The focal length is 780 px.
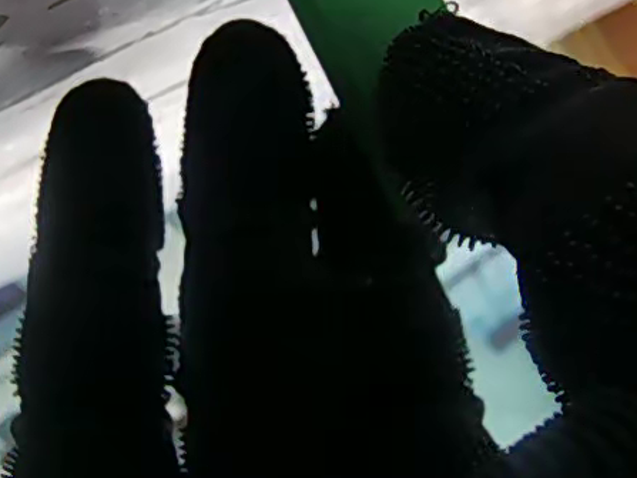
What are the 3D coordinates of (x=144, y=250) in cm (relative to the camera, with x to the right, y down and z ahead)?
(-2.5, 0.1, 11.1)

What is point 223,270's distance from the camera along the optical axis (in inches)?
3.98

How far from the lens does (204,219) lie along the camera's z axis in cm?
10.2

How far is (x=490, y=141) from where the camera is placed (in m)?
0.076

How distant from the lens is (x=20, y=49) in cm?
9.7

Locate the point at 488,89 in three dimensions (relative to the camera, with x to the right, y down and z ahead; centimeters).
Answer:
(1.7, -1.5, 7.9)

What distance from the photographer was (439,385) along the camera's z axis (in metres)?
0.109

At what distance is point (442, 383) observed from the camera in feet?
0.359

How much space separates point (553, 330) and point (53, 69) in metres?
0.079

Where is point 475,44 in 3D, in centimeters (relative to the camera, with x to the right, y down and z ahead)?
(1.7, -2.2, 8.6)

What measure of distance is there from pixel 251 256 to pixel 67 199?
2.8cm

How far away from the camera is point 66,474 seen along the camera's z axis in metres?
0.103

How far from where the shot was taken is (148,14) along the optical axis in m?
0.106

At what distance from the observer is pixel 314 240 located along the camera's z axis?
103 mm
